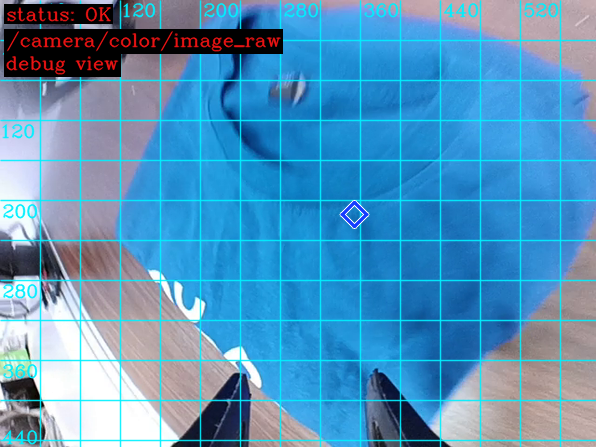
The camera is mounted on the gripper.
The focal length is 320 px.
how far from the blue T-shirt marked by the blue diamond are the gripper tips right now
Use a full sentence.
The blue T-shirt marked by the blue diamond is located 3.1 inches from the end effector's fingertips.
